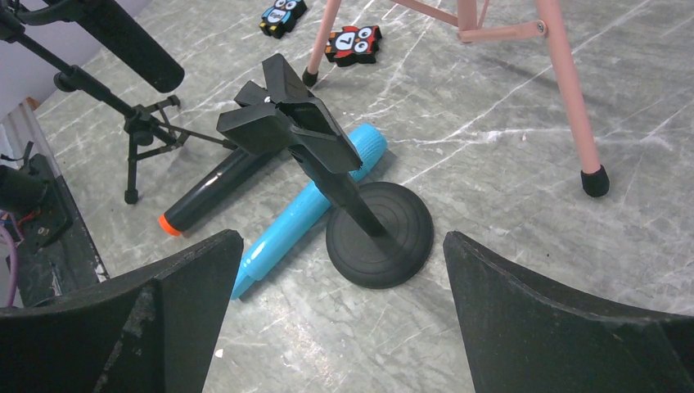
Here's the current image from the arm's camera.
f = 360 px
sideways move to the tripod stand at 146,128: Left: 25.6 centimeters
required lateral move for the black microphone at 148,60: Left
